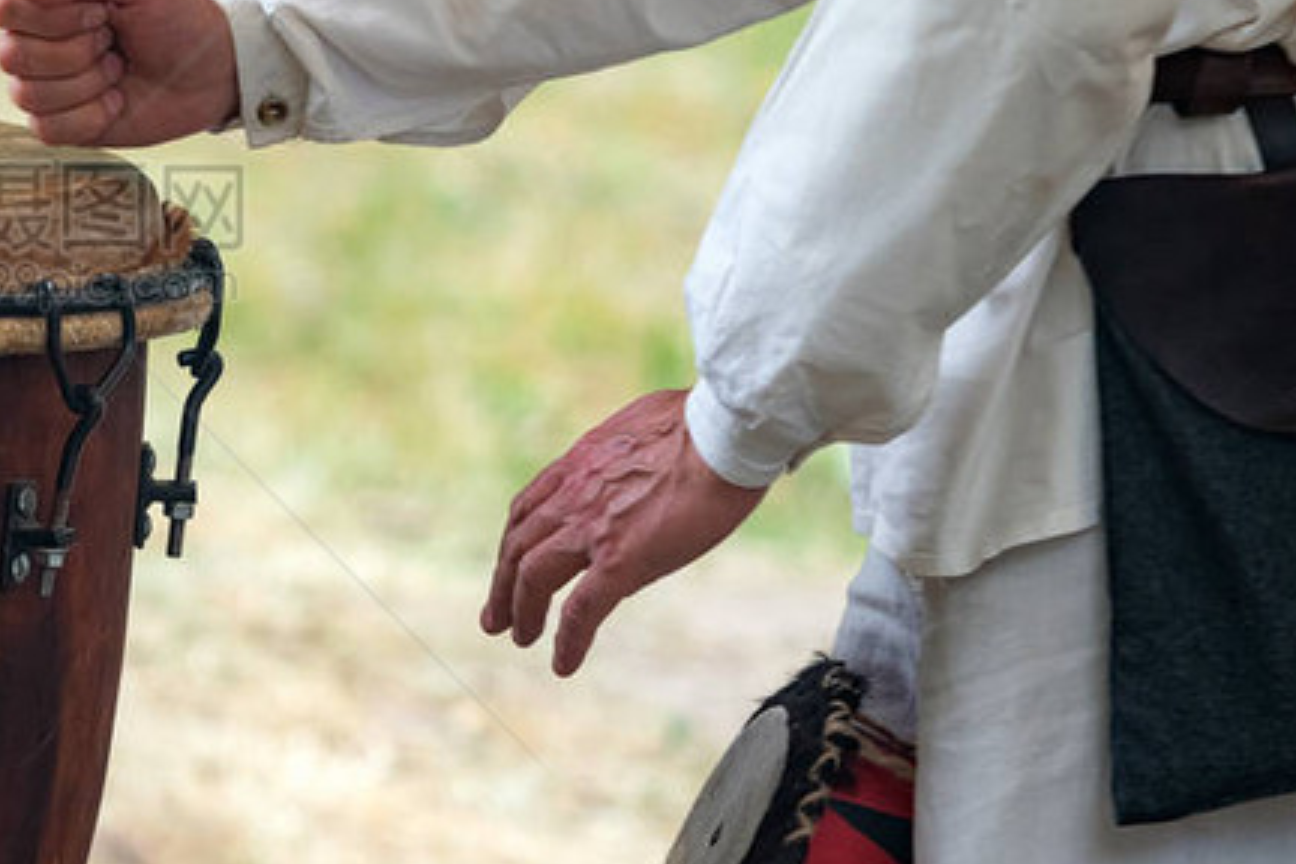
[request] Along whichever side is longest, how long is the metal hook on drum at pixel [88, 415]?
[reply] approximately 0.13 m
